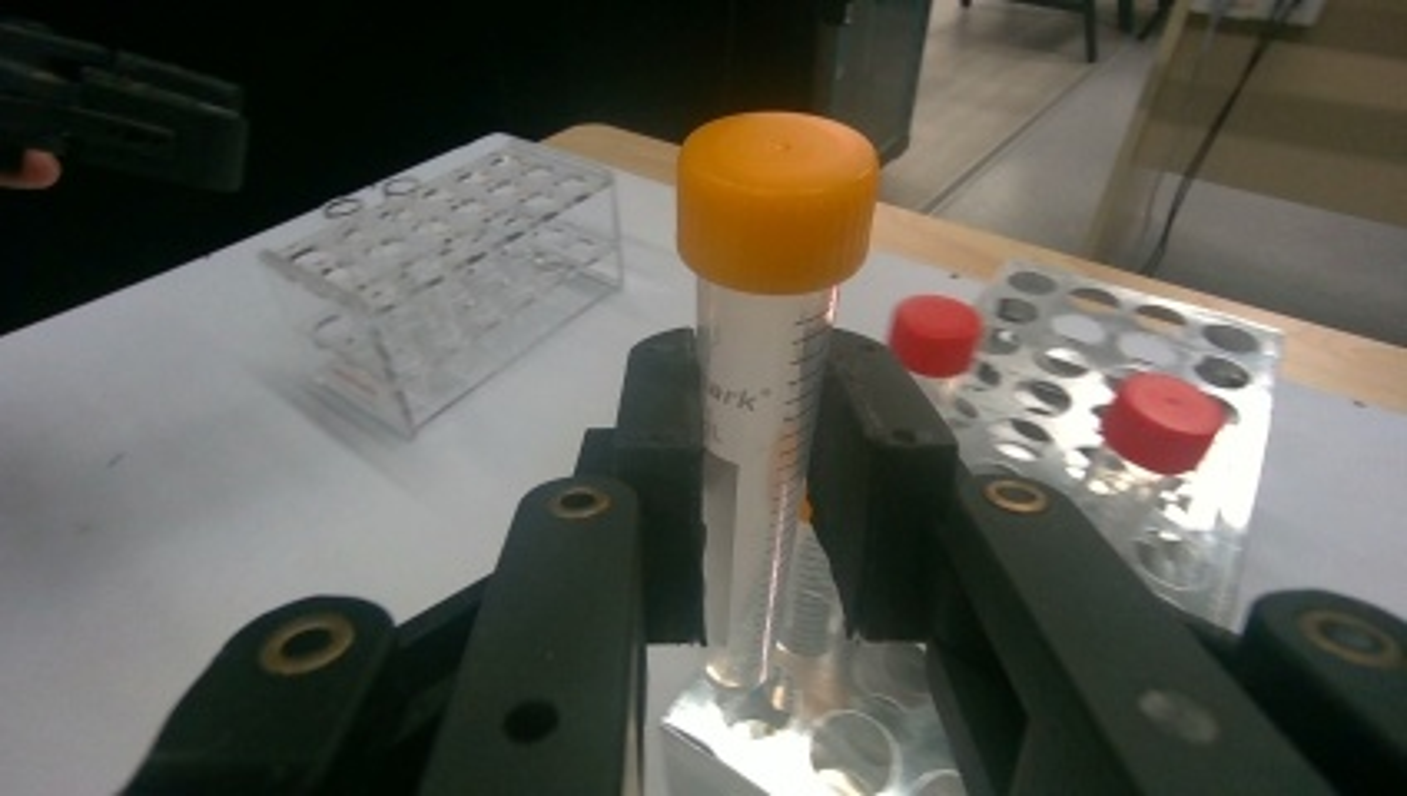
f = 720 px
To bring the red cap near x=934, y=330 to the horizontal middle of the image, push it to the left.
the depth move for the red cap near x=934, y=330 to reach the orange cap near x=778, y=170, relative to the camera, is closer
